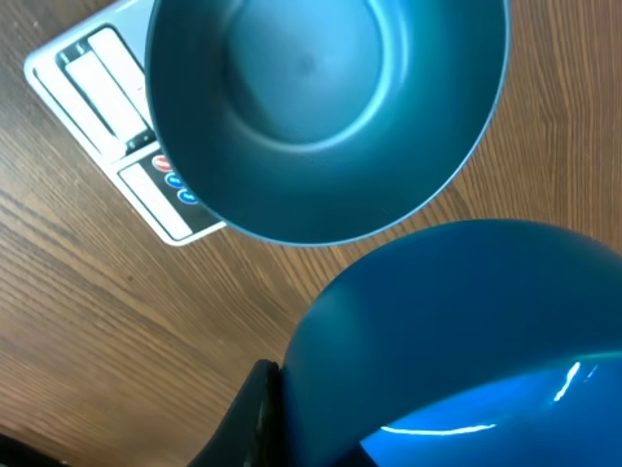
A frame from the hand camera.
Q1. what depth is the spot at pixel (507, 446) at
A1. about 11.8 cm

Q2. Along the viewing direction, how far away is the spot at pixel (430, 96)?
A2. about 24.4 cm

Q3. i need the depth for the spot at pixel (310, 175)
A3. about 26.4 cm

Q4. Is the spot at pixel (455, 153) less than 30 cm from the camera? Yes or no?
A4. yes

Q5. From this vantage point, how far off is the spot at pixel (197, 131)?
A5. about 21.6 cm

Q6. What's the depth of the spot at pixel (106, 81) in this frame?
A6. about 23.7 cm

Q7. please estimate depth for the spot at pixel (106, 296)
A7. about 33.6 cm

